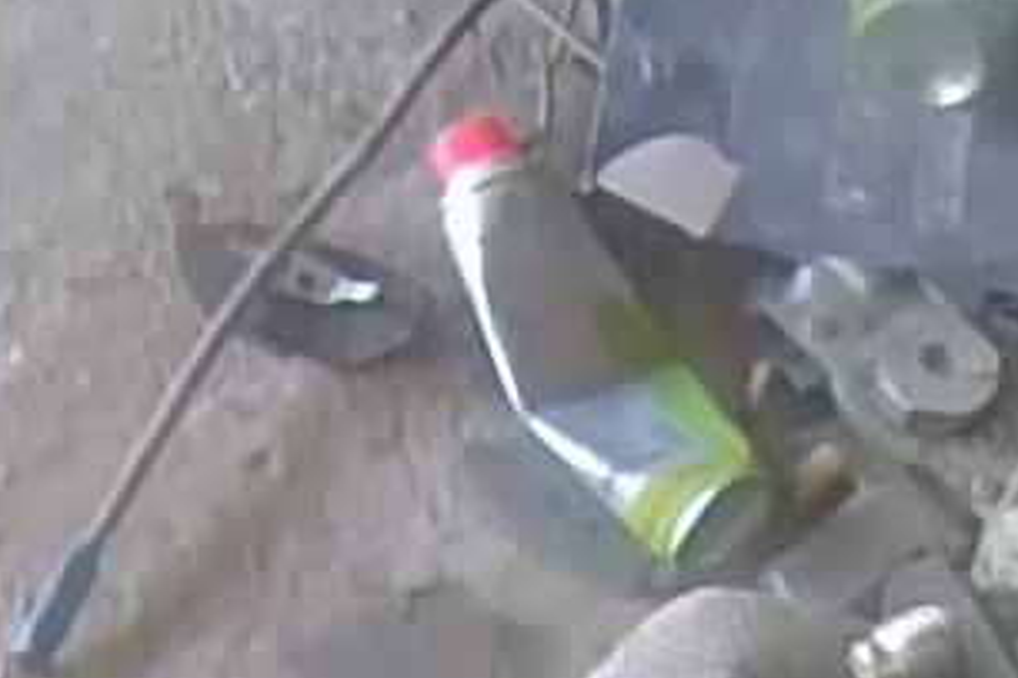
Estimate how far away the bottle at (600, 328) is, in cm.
88.3
